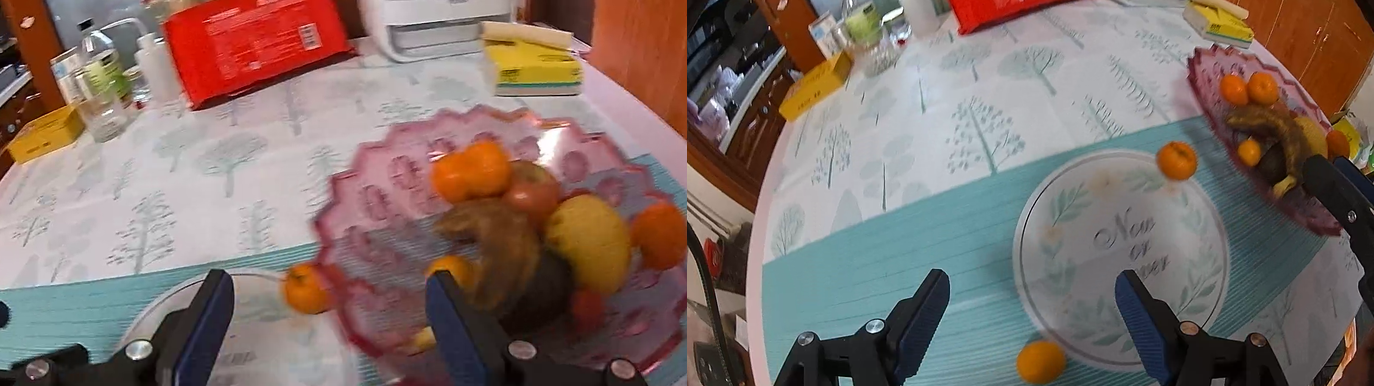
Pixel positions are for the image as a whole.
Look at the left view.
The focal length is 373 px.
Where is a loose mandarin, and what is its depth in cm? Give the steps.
Pixel: (306, 290)
Edges: (295, 264), (314, 314)
Size in the image = √((314 − 295)² + (314 − 264)²) = 53 px
Actual size ≈ 3.9 cm
Distance = focal length × actual size ÷ size in the image = 373 × 3.9 ÷ 53 = 27.4 cm
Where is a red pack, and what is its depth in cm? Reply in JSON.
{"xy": [256, 45], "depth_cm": 55.4}
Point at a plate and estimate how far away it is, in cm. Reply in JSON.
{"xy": [377, 197], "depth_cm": 29.3}
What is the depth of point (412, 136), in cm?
32.1
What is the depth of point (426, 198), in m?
0.312
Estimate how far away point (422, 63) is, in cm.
57.7
